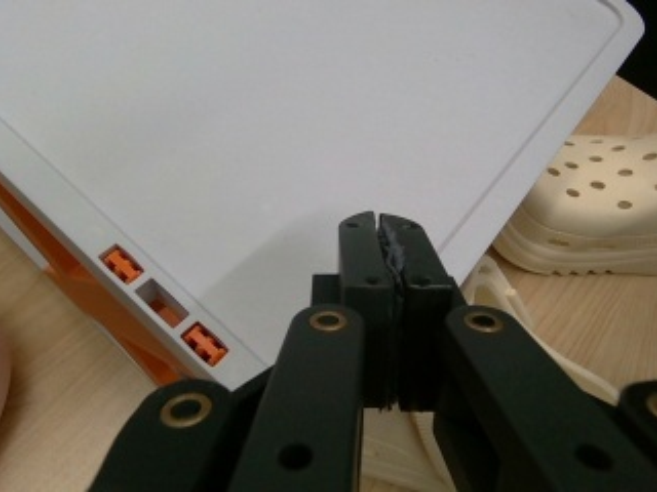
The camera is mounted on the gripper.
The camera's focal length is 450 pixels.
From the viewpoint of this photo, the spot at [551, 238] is 30 centimeters away.
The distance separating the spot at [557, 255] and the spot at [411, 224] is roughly 26 centimeters.
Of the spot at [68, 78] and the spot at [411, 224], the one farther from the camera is the spot at [68, 78].
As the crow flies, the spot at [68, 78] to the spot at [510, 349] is 13 centimeters.
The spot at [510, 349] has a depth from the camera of 6 centimeters.
